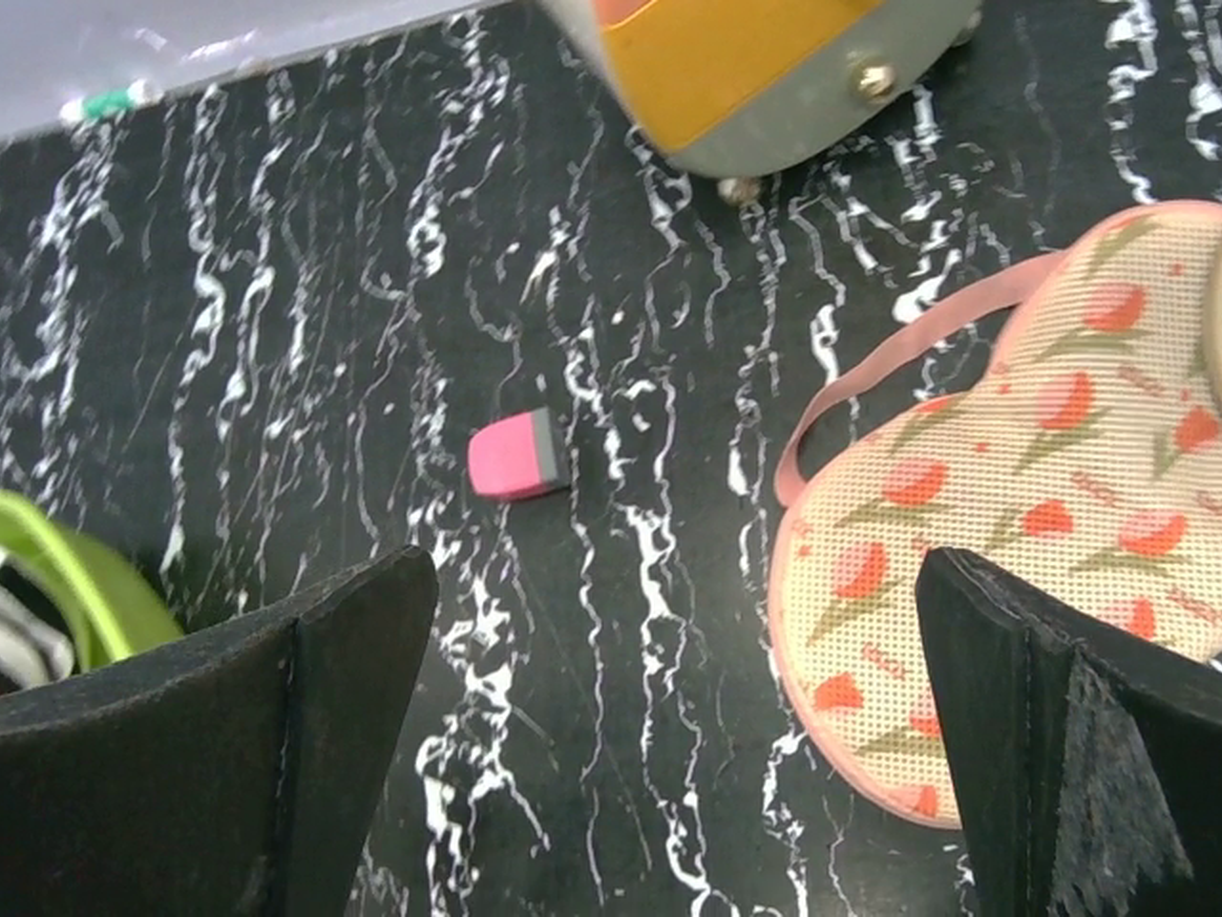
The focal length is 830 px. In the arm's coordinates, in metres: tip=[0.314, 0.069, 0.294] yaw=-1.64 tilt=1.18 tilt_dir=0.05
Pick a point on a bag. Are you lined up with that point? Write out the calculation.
Bag: pixel (1070, 469)
Spot straight below the gripper: (834, 649)
Error right in the image: about 0.106 m
Error up in the image: about 0.075 m
Image right, in the arm's axes = (cos(yaw), sin(yaw)) = (cos(-1.64), sin(-1.64)) = (-0.069, -0.998)
Image up, in the arm's axes = (-sin(yaw), cos(yaw)) = (0.998, -0.069)
Move = error right * image right + error up * image up = 0.106 * (-0.069, -0.998) + 0.075 * (0.998, -0.069) = (0.068, -0.111) m
New position = tip + move = (0.314, 0.069) + (0.068, -0.111) = (0.382, -0.042) m
Distance to move = sqrt(0.068^2 + (-0.111)^2) = 0.130 m
Lined up (within 0.02 m)? 0.130 >= 0.02, so no
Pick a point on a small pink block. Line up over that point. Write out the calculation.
Small pink block: pixel (518, 453)
Spot straight below the gripper: (834, 649)
Error right in the image: about -0.171 m
Error up in the image: about 0.110 m
Image right, in the arm's axes = (cos(yaw), sin(yaw)) = (cos(-1.64), sin(-1.64)) = (-0.069, -0.998)
Image up, in the arm's axes = (-sin(yaw), cos(yaw)) = (0.998, -0.069)
Move = error right * image right + error up * image up = -0.171 * (-0.069, -0.998) + 0.110 * (0.998, -0.069) = (0.122, 0.163) m
New position = tip + move = (0.314, 0.069) + (0.122, 0.163) = (0.436, 0.232) m
Distance to move = sqrt(0.122^2 + 0.163^2) = 0.204 m
Already lined up (within 0.02 m)? 0.204 >= 0.02, so no
